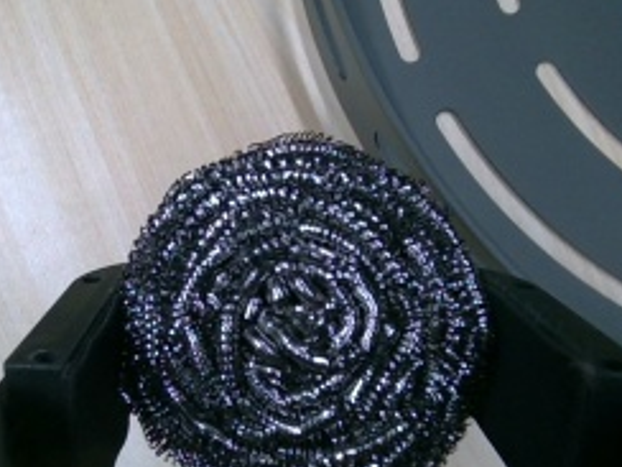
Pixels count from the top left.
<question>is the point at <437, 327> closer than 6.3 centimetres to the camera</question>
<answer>no</answer>
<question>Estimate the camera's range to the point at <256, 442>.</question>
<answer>about 7.8 centimetres</answer>
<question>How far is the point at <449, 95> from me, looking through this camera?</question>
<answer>about 20.9 centimetres</answer>
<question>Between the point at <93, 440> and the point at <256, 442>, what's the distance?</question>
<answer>about 2.3 centimetres</answer>
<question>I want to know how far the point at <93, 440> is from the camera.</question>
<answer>about 7.2 centimetres</answer>
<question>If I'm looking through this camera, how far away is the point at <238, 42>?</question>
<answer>about 20.5 centimetres</answer>
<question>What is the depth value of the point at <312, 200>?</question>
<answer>about 8.0 centimetres</answer>
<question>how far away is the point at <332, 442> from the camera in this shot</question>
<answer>about 7.9 centimetres</answer>
